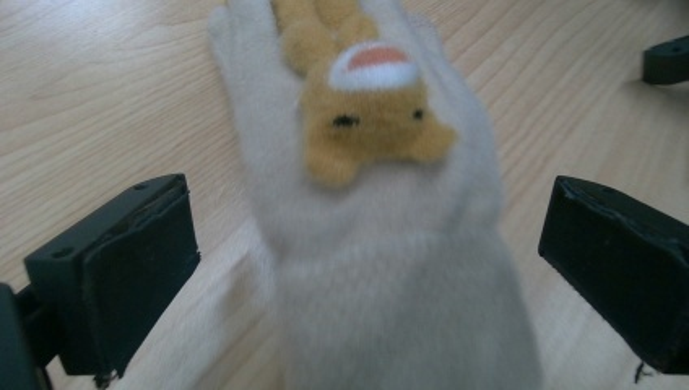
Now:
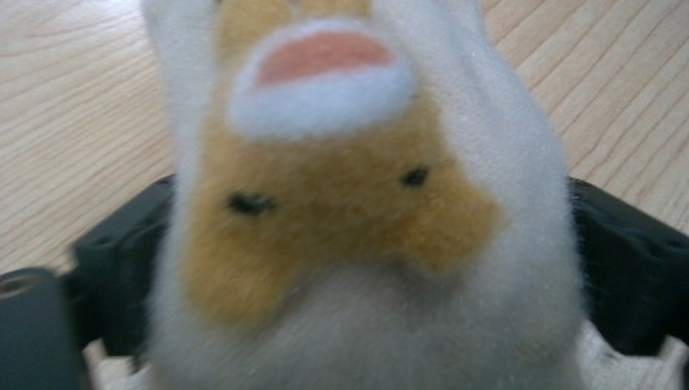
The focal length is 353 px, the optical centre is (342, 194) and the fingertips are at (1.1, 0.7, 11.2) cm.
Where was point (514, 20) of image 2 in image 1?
[463, 47]
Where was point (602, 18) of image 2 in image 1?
[520, 48]
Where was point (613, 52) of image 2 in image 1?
[527, 70]
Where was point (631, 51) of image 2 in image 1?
[538, 69]
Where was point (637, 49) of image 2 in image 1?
[542, 68]
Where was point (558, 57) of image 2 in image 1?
[492, 72]
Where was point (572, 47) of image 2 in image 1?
[501, 66]
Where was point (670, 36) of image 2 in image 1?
[562, 61]
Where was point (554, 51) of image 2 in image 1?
[490, 68]
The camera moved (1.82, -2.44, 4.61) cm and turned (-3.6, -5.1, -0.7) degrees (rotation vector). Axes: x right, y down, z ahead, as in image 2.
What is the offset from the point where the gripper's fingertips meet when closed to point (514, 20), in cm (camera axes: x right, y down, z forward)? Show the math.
In image 1: (463, 47)
Lens distortion: small
Corrected for the turn = (463, 47) rotated by (3.6, 5.1, 0.7) degrees = (506, 16)
Shift in x = 506 - 514 = -8 px, too small to triangulate
Estimated depth: about 12.3 cm
Right of the camera = (x - centre x) * depth / focal length = (514 - 342) * 12.3 / 353 = 6.0 cm
Down from the camera = (y - centre y) * depth / focal length = (20 - 194) * 12.3 / 353 = -6.1 cm
From the fingertips = (right, down, depth) - fingertips = (6.0, -6.1, 12.3) - (1.1, 0.7, 11.2) = (4.9, -6.8, 1.1) cm
Between the fingers? no
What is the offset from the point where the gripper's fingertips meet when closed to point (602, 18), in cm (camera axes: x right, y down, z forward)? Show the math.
In image 1: (520, 48)
Lens distortion: small
Corrected for the turn = (520, 48) rotated by (3.6, 5.1, 0.7) degrees = (570, 15)
Shift in x = 570 - 602 = -32 px
Pixels from centre = 570 - 342 = 228 px
Depth = (focal length * move right - pixels from centre * move ahead) / shift = (353 * 1.82 - 228 * 4.61) / (-32) = (642.46 - 1051.08) / (-32) = -408.62 / (-32) = 12.8 cm
Right of the camera = (x - centre x) * depth / focal length = (602 - 342) * 12.8 / 353 = 9.4 cm
Down from the camera = (y - centre y) * depth / focal length = (18 - 194) * 12.8 / 353 = -6.4 cm
From the fingertips = (right, down, depth) - fingertips = (9.4, -6.4, 12.8) - (1.1, 0.7, 11.2) = (8.3, -7.1, 1.6) cm
Between the fingers? no
